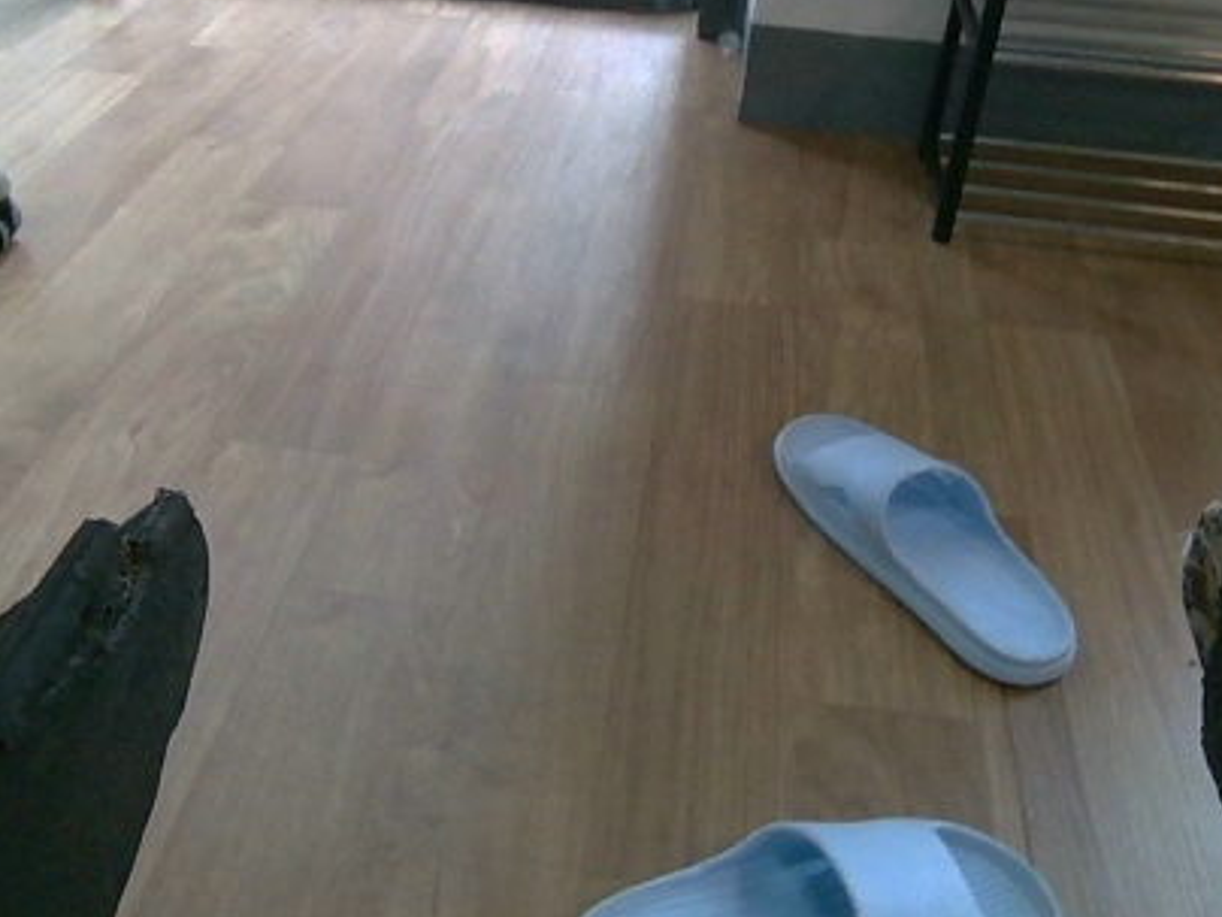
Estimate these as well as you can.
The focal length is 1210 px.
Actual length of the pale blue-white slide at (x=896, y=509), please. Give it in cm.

23.9

